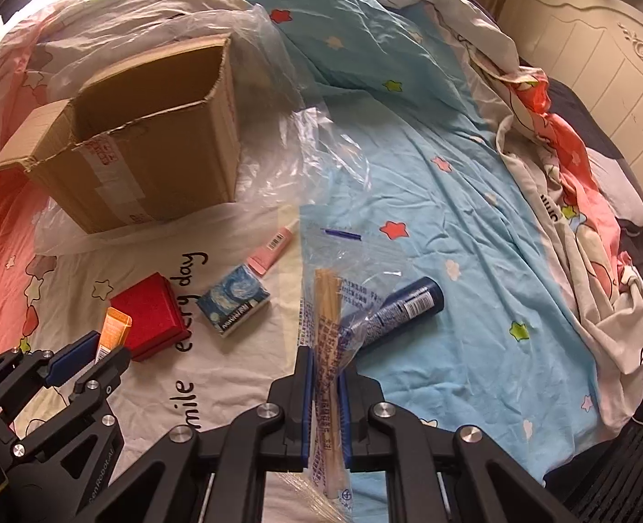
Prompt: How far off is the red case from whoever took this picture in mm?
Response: 231 mm

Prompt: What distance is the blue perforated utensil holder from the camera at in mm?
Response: blue perforated utensil holder not found

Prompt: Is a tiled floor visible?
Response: no

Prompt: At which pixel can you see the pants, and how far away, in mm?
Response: no pants visible

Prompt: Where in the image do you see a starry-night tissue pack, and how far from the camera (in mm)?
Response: column 233, row 307, 254 mm

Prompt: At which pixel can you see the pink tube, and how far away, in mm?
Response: column 272, row 250, 300 mm

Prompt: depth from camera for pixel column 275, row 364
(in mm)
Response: 253 mm

